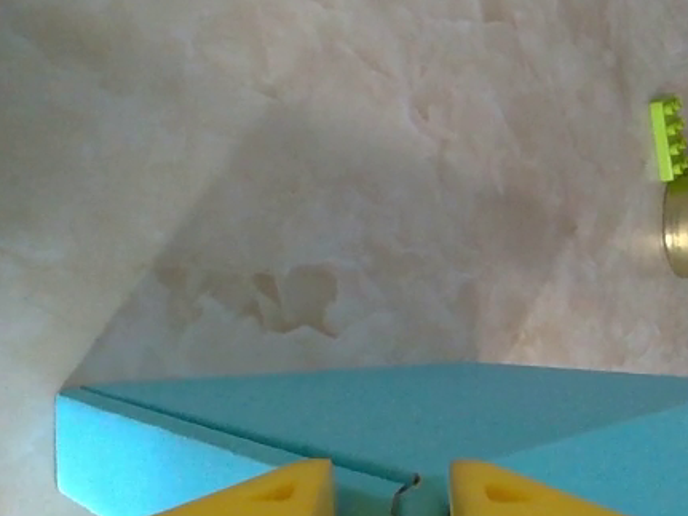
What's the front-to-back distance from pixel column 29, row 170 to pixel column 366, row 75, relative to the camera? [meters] 0.087 m
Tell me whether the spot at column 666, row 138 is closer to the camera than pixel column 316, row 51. no
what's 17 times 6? 102
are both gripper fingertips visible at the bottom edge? yes, both
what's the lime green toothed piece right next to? a brass-colored round metal object
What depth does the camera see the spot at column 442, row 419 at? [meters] 0.137 m
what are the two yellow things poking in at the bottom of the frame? the gripper's fingers
